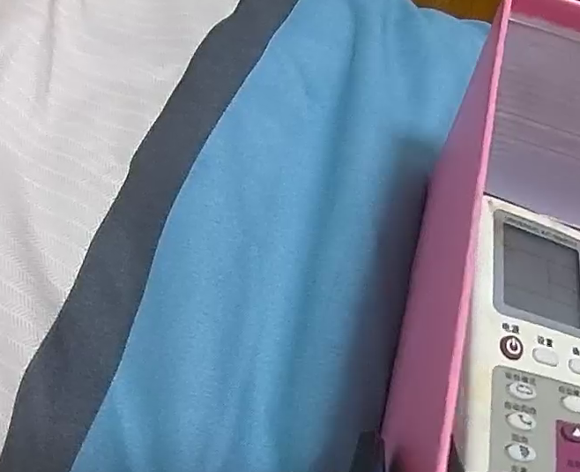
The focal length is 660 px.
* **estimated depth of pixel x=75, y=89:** 29.7 cm
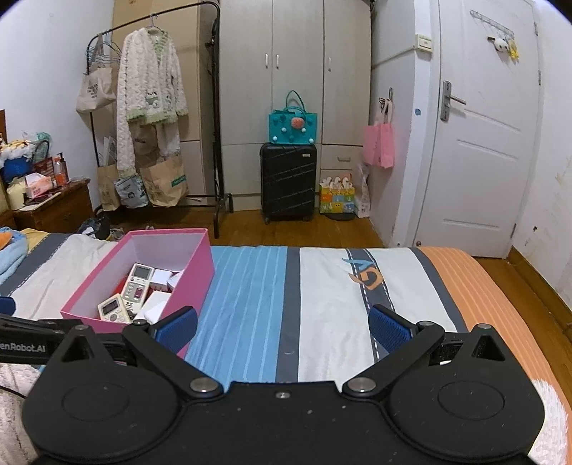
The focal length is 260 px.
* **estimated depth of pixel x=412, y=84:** 107.8 cm
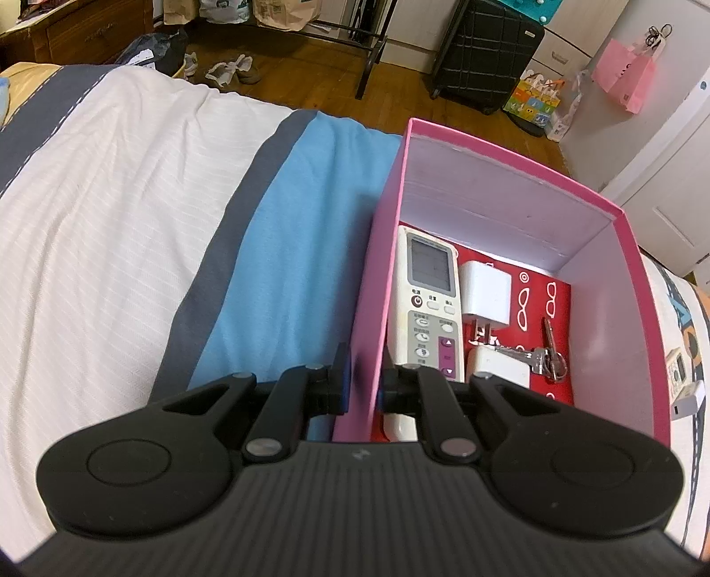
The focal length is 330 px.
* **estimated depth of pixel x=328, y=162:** 31.8 cm
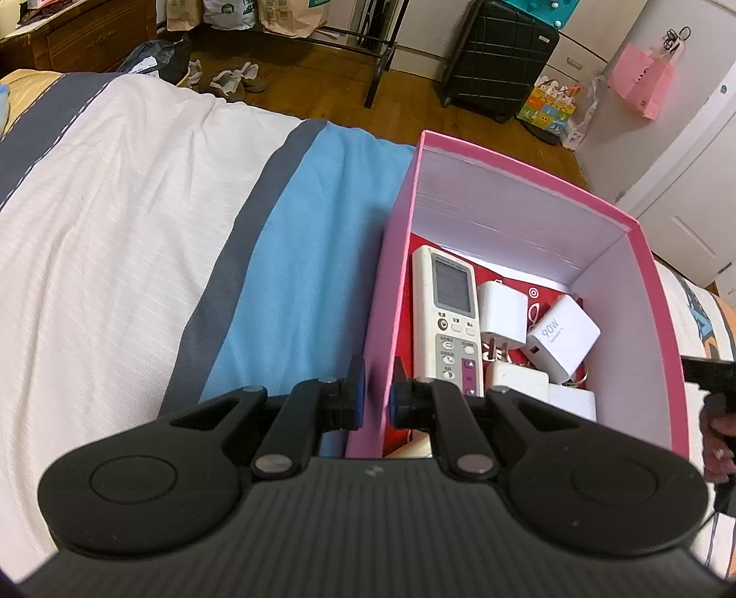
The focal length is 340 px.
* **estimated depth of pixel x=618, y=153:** 115.8 cm
